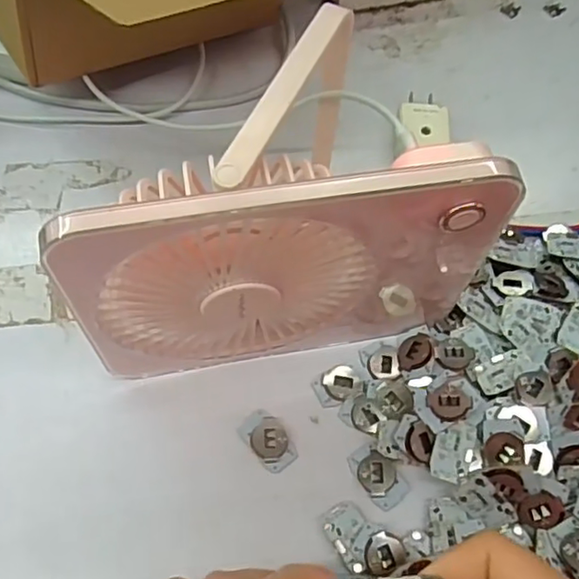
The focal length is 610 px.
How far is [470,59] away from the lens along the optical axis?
432mm

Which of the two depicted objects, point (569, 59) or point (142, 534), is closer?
point (142, 534)

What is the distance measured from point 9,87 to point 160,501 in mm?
284

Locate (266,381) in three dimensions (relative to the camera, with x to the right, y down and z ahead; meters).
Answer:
(-0.012, 0.047, 0.312)

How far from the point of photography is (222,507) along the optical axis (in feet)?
0.953

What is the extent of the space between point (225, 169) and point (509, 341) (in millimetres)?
191

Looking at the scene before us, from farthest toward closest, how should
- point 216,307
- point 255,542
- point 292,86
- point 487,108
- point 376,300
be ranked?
1. point 487,108
2. point 376,300
3. point 255,542
4. point 216,307
5. point 292,86

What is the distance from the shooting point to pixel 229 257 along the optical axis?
0.254 m

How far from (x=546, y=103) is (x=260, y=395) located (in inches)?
11.25

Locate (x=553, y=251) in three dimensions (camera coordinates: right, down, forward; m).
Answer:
(0.153, -0.022, 0.352)

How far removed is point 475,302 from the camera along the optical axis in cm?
33.2

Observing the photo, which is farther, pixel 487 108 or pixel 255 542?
pixel 487 108

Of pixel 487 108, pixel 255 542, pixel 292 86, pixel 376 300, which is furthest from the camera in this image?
pixel 487 108

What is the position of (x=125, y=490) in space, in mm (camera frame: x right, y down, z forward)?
(-79, 97, 291)

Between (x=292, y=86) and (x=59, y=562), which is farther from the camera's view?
(x=59, y=562)

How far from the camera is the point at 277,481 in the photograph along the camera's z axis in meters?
0.294

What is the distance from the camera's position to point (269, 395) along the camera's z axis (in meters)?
0.309

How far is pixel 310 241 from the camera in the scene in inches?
10.24

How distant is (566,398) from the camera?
297mm

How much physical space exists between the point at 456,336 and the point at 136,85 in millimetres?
262

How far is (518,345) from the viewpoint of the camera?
1.043 ft

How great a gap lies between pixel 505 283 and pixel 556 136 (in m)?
0.135

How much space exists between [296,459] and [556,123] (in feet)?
0.941
